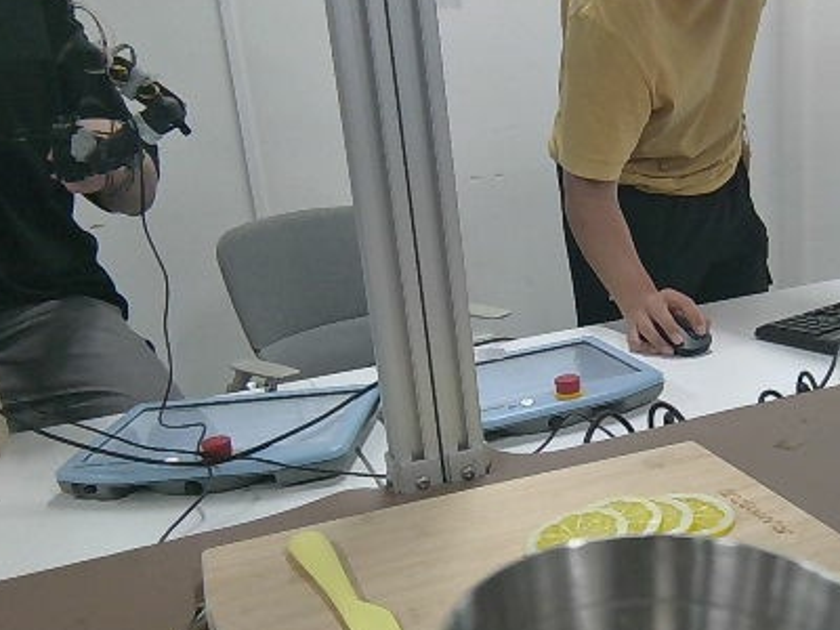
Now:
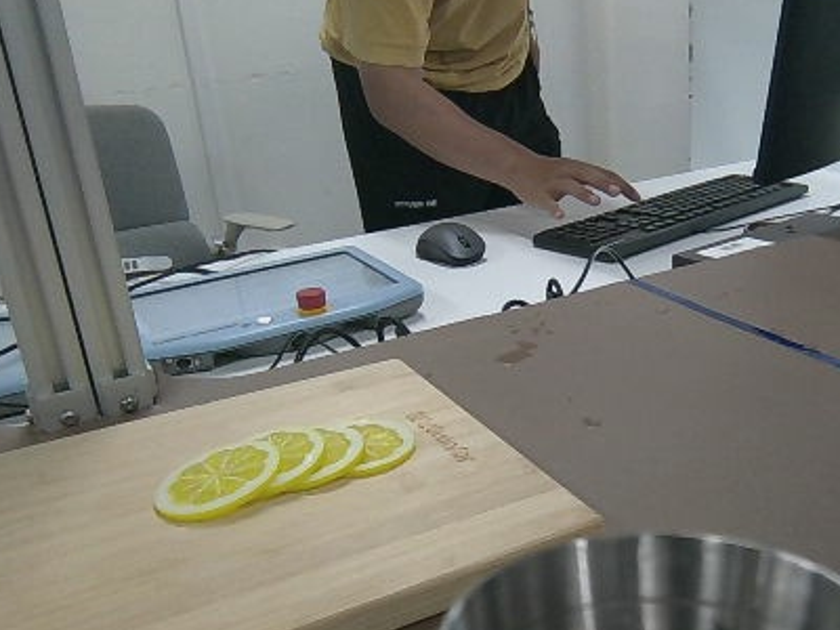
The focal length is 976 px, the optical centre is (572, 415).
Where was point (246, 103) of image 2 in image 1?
[464, 203]
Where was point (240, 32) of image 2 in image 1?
[462, 140]
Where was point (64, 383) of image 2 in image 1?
[420, 453]
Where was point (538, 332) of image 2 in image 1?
[808, 421]
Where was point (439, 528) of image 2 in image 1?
hidden
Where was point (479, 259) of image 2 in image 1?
[706, 350]
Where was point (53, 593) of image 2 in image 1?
hidden
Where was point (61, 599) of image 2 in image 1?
hidden
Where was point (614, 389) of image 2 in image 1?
out of view
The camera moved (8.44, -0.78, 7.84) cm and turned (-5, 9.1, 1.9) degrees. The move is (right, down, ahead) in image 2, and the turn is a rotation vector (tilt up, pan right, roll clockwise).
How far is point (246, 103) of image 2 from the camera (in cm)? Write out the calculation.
Same point in image 1: (464, 203)
Lens distortion: small
Without the rotation = (464, 203) rotated by (5, -9.1, -1.9) degrees = (289, 110)
Shift in x = 289 - 246 = 43 px
Pixels from centre = 289 - 572 = -283 px
Depth = (focal length · move right - pixels from centre · move ahead) / shift = (976 · 8.44 - (-283) · 7.84) / 43 = (8237.44 - (-2218.72)) / 43 = 10456.16 / 43 = 243.2 cm
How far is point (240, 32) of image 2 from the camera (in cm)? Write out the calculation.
Same point in image 1: (462, 140)
Lens distortion: small
Without the rotation = (462, 140) rotated by (5, -9.1, -1.9) degrees = (284, 41)
Shift in x = 284 - 240 = 44 px
Pixels from centre = 284 - 572 = -288 px
Depth = (focal length · move right - pixels from centre · move ahead) / shift = (976 · 8.44 - (-288) · 7.84) / 44 = (8237.44 - (-2257.92)) / 44 = 10495.36 / 44 = 238.5 cm
